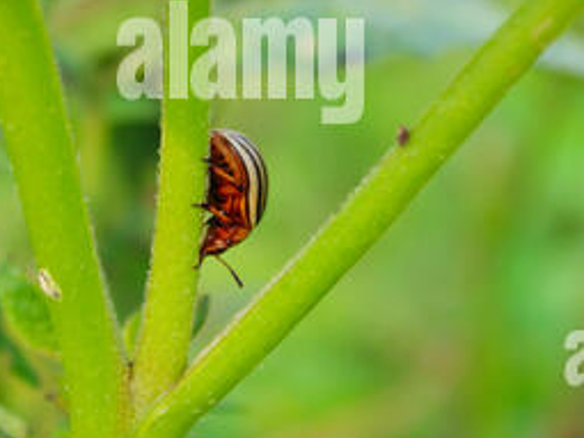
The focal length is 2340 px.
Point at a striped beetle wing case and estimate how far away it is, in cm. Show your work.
Location: (232, 193)
Edge pixels: (237, 283), (239, 134)
Span in pixels = sqrt((239 - 237)^2 + (283 - 134)^2) = 149 px
Real span: about 1.2 cm
Depth = focal length * real span / span in pixels = 2340 * 1.2 / 149 = 18.8 cm
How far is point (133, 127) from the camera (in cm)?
26.3
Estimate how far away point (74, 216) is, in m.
0.162
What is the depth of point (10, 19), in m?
0.161
